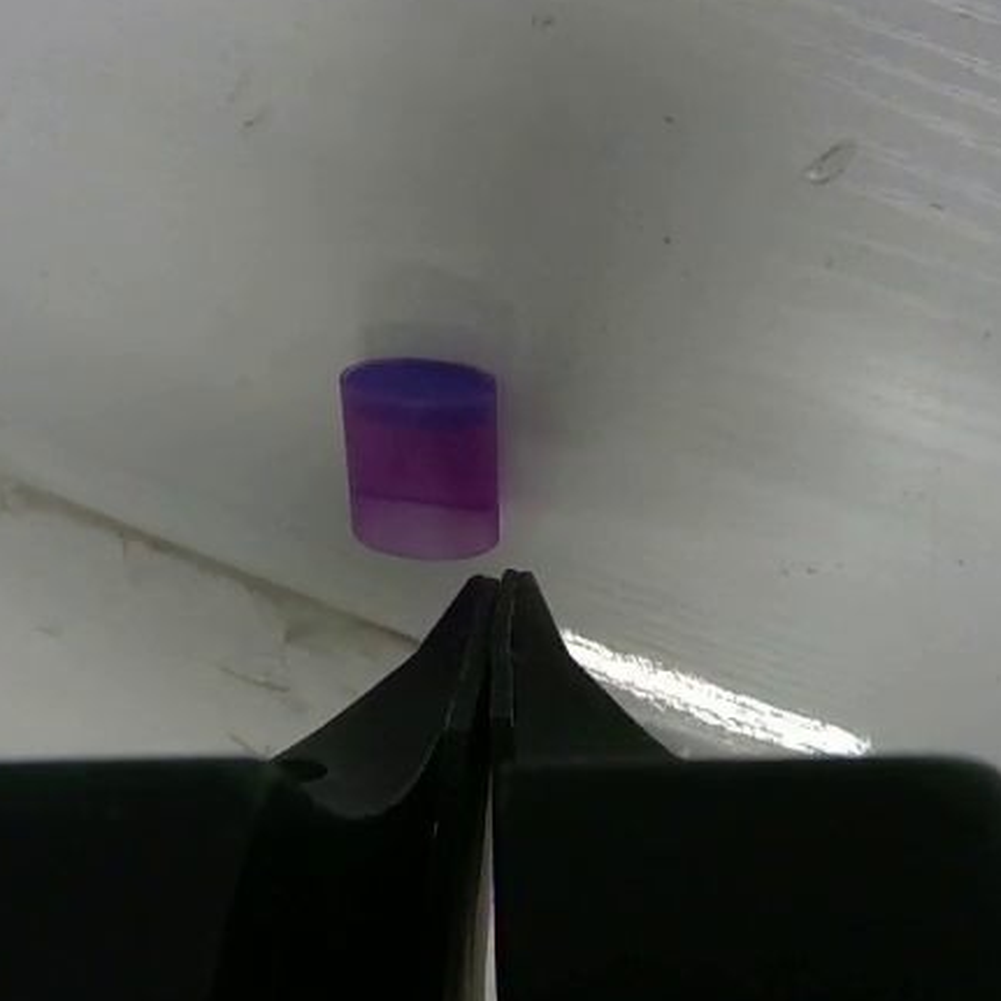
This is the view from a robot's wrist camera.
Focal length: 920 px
Question: What's the depth to the purple cap seen at (x=421, y=414)?
Options: 32 centimeters | 7 centimeters | 70 centimeters | 15 centimeters
Answer: 15 centimeters

